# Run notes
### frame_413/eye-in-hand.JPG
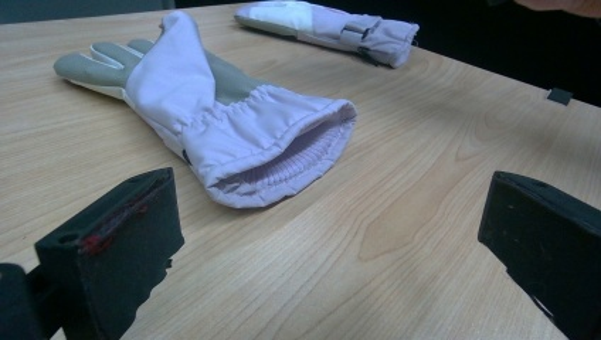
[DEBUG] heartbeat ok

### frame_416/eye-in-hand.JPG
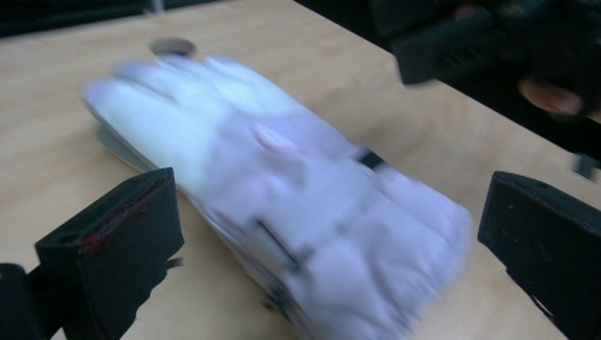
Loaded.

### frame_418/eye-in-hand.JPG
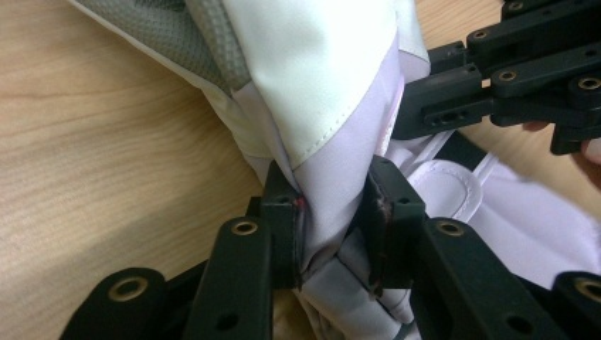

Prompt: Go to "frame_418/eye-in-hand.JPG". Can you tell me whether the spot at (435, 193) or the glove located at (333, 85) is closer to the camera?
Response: the glove located at (333, 85)

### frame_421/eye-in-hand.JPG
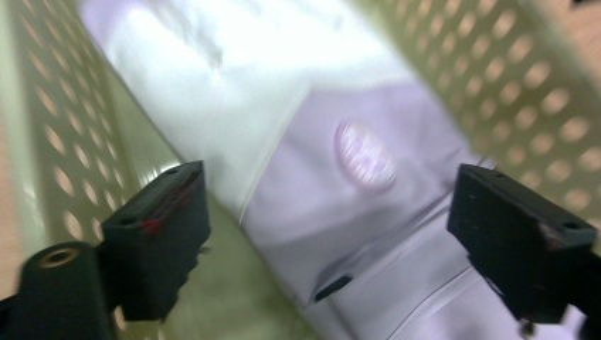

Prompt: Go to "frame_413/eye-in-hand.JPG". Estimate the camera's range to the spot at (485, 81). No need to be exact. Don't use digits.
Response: thirty-seven centimetres

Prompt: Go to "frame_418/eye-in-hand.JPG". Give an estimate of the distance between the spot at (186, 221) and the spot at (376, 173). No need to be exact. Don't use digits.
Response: seven centimetres

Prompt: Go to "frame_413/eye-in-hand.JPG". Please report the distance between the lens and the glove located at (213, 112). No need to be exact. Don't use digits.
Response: nineteen centimetres

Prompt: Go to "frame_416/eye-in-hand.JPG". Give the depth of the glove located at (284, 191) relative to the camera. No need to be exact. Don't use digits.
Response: sixteen centimetres

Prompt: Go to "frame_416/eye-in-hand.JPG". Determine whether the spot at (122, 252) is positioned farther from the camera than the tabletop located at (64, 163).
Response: no

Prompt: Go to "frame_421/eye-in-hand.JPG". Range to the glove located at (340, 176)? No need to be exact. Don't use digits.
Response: ten centimetres

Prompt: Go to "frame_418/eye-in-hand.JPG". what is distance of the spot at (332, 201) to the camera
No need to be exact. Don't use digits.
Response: eight centimetres

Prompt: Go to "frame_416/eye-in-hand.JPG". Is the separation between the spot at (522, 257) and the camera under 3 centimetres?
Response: no

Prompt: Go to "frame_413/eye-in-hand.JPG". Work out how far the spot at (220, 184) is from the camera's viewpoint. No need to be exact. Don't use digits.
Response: sixteen centimetres

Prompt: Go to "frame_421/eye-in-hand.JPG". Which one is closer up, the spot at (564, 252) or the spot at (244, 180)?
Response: the spot at (564, 252)

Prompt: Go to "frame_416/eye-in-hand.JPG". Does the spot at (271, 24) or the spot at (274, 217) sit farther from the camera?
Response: the spot at (271, 24)

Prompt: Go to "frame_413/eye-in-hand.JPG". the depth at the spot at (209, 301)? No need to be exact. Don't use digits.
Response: thirteen centimetres

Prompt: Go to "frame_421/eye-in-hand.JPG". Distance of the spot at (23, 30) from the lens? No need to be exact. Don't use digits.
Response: eleven centimetres

